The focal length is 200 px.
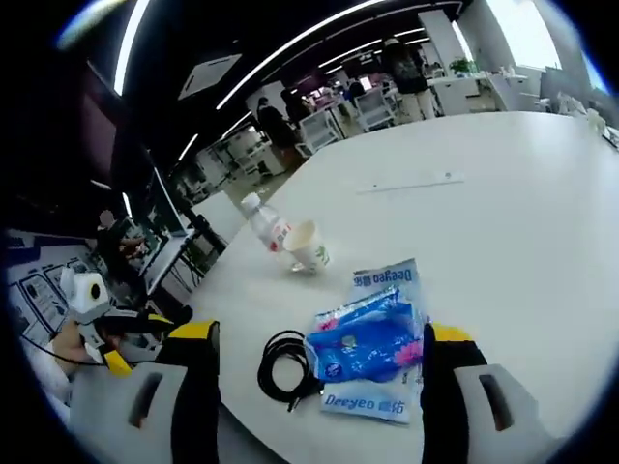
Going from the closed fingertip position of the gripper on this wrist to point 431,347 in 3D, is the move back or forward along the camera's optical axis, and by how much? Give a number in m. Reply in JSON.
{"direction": "back", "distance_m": 0.050}

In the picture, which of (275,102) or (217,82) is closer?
(217,82)

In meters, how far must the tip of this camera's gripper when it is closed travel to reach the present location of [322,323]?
0.159

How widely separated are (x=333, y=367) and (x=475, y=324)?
0.181 meters

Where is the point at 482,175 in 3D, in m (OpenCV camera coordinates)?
(0.369, -0.138, 0.340)

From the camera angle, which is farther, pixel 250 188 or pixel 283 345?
pixel 250 188

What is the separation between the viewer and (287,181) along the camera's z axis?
0.949 m

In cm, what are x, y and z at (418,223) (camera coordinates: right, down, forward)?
(18.3, -2.3, 34.8)

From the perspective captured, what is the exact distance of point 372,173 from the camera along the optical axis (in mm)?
586

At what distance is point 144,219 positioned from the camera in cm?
115.5

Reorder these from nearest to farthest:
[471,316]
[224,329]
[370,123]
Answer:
[471,316] → [224,329] → [370,123]

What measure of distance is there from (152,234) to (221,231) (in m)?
0.860

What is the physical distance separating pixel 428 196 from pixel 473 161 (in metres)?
0.192

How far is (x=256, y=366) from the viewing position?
0.278 m

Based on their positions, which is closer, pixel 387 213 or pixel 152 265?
pixel 387 213

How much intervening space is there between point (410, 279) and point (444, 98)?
116.94 inches

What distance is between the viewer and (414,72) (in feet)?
5.308

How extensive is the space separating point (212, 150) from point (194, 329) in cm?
587.3

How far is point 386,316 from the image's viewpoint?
0.214 meters

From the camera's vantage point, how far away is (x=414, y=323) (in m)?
0.193

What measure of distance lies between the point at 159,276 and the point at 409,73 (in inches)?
109.78

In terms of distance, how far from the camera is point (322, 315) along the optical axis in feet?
0.931

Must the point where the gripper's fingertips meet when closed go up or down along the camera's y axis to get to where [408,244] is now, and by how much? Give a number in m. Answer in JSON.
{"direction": "up", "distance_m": 0.041}

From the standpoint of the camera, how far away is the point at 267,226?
35.8cm

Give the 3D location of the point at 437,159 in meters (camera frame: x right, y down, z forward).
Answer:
(0.328, -0.211, 0.471)

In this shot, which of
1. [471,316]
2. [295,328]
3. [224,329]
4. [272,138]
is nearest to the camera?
[471,316]

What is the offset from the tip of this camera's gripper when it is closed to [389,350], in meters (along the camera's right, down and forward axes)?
(0.068, 0.075, 0.068)
